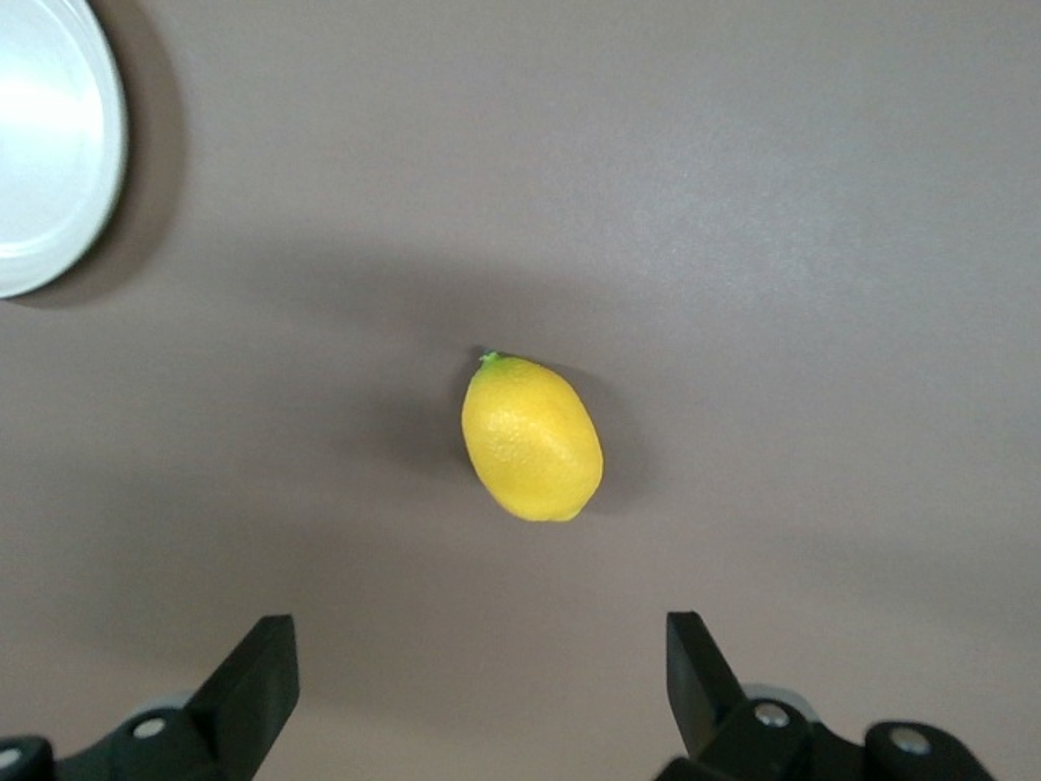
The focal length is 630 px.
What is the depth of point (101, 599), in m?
0.408
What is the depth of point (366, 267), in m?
0.343
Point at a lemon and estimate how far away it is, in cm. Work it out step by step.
Pixel: (529, 440)
Edge pixels: (482, 354), (574, 517)
Apparent size = √((574 - 482)² + (517 - 354)²) = 187 px
Actual size ≈ 9.4 cm
Distance = focal length · actual size / apparent size = 630 · 9.4 / 187 = 31.7 cm
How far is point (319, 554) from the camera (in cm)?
38.3
